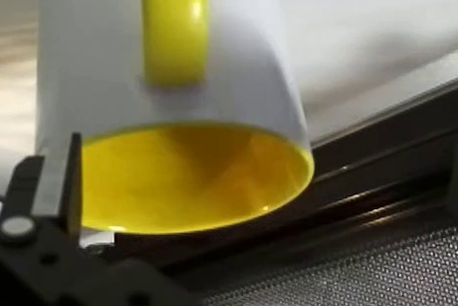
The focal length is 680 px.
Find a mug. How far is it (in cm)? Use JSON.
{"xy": [163, 76], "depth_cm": 16.5}
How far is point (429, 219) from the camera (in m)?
0.329
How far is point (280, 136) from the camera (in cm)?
17.4
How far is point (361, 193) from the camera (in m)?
0.341
